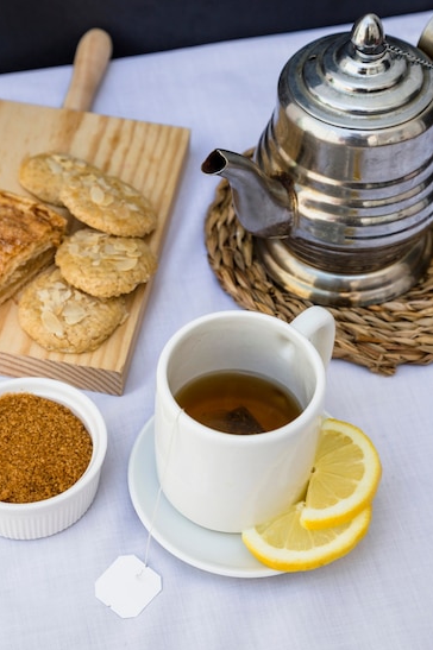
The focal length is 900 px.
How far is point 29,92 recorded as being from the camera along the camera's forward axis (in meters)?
1.16

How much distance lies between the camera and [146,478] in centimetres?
77

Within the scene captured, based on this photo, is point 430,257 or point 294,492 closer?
point 294,492

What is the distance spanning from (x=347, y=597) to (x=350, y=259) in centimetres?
32

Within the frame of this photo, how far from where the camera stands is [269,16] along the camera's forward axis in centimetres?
124

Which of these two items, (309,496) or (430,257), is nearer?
(309,496)

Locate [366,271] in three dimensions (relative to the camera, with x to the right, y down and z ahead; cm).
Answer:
(15, -5, 92)

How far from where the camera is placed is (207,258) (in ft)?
3.24

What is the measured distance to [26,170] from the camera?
99 centimetres

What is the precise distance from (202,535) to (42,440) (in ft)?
0.52

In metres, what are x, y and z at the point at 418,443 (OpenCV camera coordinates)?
(0.19, 0.11, 0.84)

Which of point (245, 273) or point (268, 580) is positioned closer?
point (268, 580)

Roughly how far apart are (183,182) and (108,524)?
1.49ft

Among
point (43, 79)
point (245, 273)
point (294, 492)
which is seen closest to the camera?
point (294, 492)

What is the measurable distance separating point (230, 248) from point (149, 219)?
94mm

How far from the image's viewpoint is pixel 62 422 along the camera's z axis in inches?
30.5

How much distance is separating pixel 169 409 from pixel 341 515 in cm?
16

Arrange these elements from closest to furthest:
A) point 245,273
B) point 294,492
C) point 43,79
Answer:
point 294,492, point 245,273, point 43,79

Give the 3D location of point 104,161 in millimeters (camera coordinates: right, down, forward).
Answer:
(-131, -191, 1039)

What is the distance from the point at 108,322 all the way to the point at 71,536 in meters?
0.21

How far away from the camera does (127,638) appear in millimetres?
711

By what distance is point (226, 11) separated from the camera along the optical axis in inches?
47.8

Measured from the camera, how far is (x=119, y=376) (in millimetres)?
846
